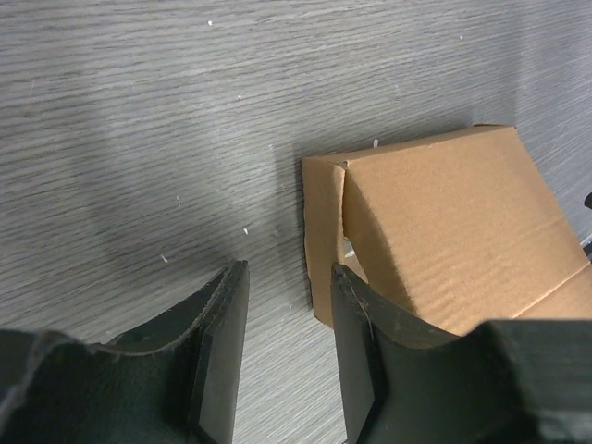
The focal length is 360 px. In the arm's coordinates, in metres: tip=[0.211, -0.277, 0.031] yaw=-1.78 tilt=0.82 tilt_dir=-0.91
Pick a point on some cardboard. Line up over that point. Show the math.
Cardboard: pixel (455, 226)
Going straight down, the gripper lands at: (267, 256)
Offset right in the picture ≈ 0.060 m
Offset up in the picture ≈ 0.017 m
Picture right, in the arm's axes = (cos(yaw), sin(yaw)) = (cos(-1.78), sin(-1.78)) = (-0.208, -0.978)
Picture up, in the arm's axes = (-sin(yaw), cos(yaw)) = (0.978, -0.208)
Move = offset right × picture right + offset up × picture up = 0.060 × (-0.208, -0.978) + 0.017 × (0.978, -0.208) = (0.004, -0.062) m
New position = tip + move = (0.211, -0.277) + (0.004, -0.062) = (0.215, -0.339) m
Length of the move = √(0.004² + (-0.062)²) = 0.062 m
Lined up to begin with (within 0.02 m)? 0.062 ≥ 0.02, so no
